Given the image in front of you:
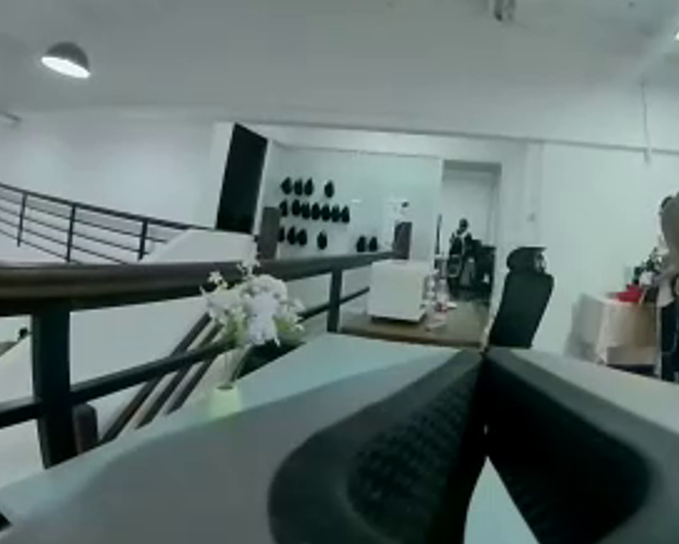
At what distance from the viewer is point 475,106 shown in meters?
2.98

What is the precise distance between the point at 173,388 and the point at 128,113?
3503 millimetres

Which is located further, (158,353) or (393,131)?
(393,131)

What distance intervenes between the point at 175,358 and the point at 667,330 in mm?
2587

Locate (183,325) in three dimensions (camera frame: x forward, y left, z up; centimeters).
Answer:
(294.9, 114.1, -41.4)

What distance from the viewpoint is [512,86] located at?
9.292 feet

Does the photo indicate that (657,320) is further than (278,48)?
No

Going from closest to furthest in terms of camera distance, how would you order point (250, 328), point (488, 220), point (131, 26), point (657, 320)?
point (250, 328)
point (657, 320)
point (131, 26)
point (488, 220)

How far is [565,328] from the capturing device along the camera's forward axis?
2984mm

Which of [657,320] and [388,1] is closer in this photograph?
[657,320]

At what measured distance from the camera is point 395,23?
3127 mm

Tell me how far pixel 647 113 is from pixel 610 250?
136.4 cm

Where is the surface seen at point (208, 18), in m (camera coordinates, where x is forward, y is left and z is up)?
(3.824, 1.700, 2.725)

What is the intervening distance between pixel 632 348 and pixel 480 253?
12.014 ft

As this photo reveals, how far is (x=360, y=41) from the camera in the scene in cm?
327.0

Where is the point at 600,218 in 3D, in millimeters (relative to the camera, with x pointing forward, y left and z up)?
(2745, -2233, 365)

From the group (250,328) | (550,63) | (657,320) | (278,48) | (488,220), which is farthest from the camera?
(488,220)

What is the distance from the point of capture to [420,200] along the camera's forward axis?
499.8cm

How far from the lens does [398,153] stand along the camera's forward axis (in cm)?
498.2

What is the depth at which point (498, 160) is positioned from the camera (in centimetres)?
459.6

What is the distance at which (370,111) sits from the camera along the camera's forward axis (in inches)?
131.14

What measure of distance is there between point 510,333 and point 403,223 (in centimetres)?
163.8

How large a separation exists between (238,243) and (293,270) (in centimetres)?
219.8
